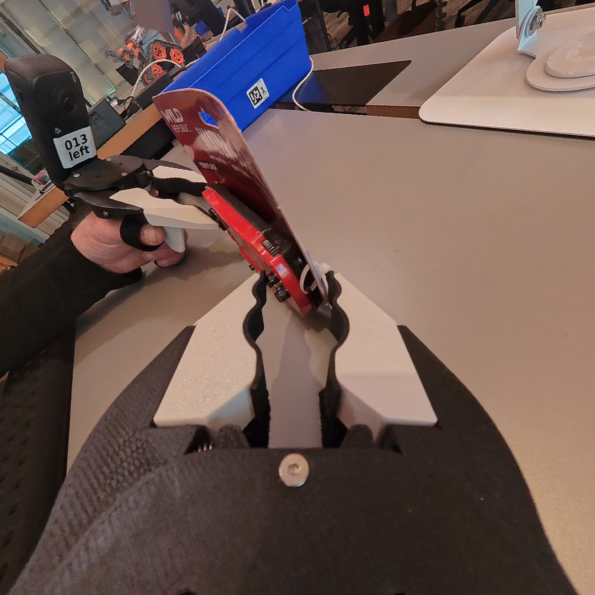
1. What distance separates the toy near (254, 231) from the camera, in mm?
about 155 mm
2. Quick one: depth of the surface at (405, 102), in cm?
about 30.3 cm
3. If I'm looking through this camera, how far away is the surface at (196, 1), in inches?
about 73.4 in
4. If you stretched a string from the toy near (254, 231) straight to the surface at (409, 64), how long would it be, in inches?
about 15.1 in
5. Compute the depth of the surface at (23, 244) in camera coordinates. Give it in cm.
about 349.0 cm
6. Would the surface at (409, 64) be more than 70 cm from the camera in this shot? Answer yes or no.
no
